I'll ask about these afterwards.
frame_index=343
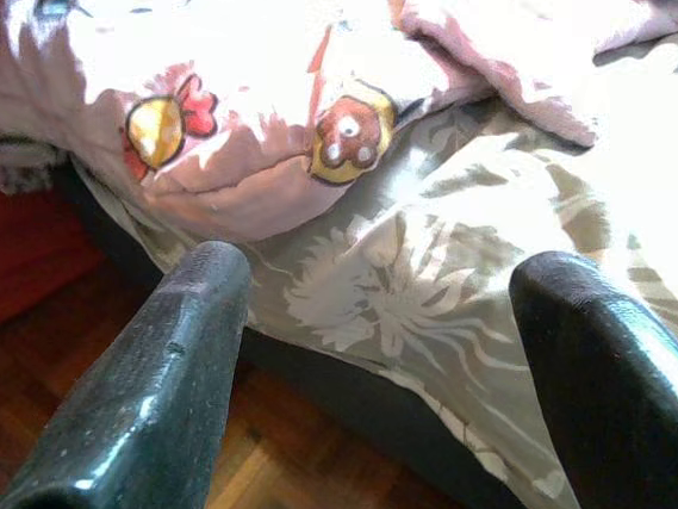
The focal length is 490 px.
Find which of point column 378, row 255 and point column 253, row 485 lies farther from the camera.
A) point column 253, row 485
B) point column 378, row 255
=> A
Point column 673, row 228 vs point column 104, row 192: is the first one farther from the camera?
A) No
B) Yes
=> A
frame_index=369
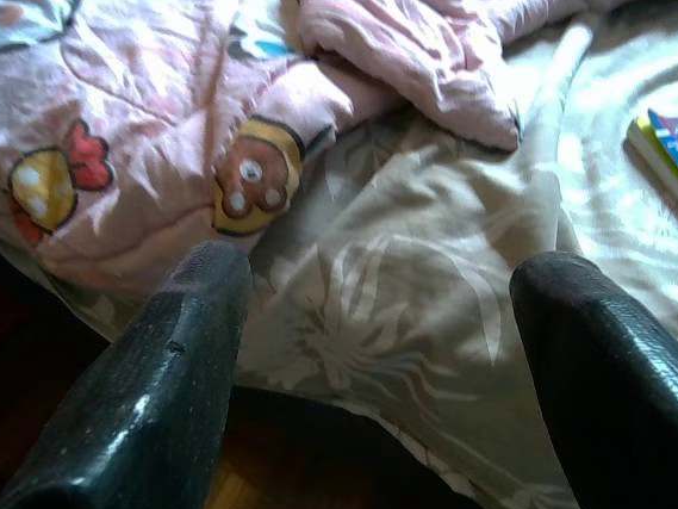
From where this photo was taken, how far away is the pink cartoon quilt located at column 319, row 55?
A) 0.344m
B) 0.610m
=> A
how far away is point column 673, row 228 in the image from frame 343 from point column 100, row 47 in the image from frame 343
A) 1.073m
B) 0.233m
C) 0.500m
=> C
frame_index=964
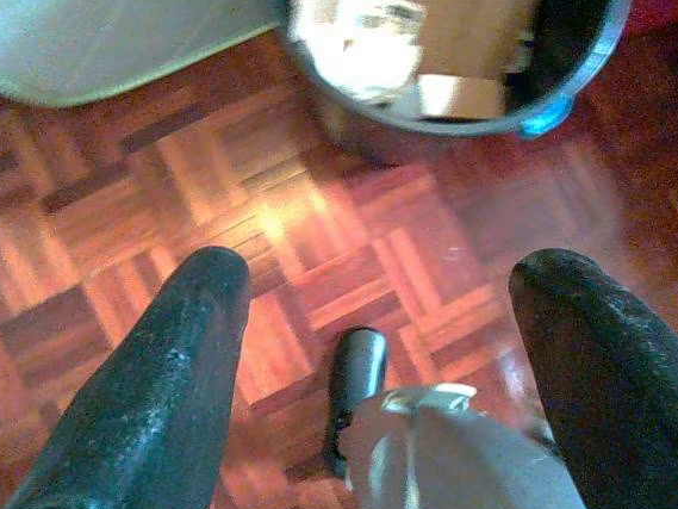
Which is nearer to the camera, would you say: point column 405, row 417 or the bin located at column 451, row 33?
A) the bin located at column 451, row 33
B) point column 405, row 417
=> B
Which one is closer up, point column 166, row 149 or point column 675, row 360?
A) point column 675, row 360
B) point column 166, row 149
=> A
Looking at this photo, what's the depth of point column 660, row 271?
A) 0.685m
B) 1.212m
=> A
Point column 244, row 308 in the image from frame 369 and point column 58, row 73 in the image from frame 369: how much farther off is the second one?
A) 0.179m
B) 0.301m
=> B
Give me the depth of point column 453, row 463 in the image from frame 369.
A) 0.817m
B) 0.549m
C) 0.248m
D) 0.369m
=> D
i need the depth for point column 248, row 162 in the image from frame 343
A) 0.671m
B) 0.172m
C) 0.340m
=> C
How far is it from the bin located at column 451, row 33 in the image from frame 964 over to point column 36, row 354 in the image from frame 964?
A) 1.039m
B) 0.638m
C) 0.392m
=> B
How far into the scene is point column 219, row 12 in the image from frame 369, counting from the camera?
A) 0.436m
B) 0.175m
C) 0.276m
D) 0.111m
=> A
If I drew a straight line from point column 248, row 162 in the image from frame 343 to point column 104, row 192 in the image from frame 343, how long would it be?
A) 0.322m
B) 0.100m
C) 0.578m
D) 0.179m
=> A
